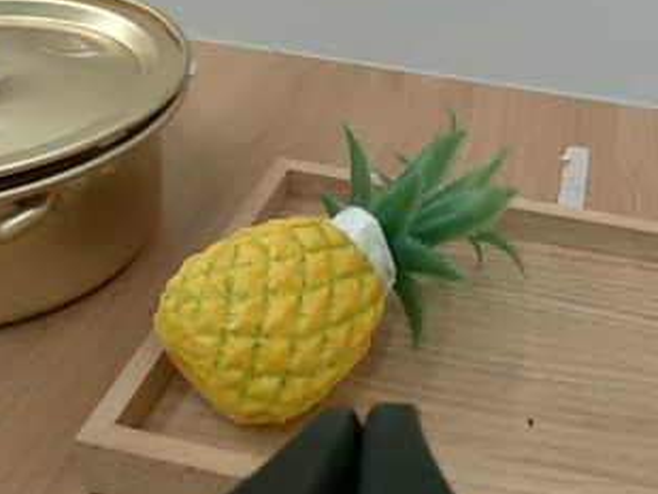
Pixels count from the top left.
Operator: If I drew a straight line from the surface at 429,260 to the pineapple at 286,311, how long would it be, in metres? Round it.
Robot: 0.06
Operator: Tell me by how much the surface at 631,37 is farther from the camera than the pineapple at 286,311. In metres, please. Round it.
Robot: 0.19
Operator: How far from the camera would you say the surface at 409,90 is, in metres? Round it.
Robot: 0.47
Operator: Find which of the surface at 214,337 and the surface at 429,260 lies farther from the camera.
Robot: surface at 429,260
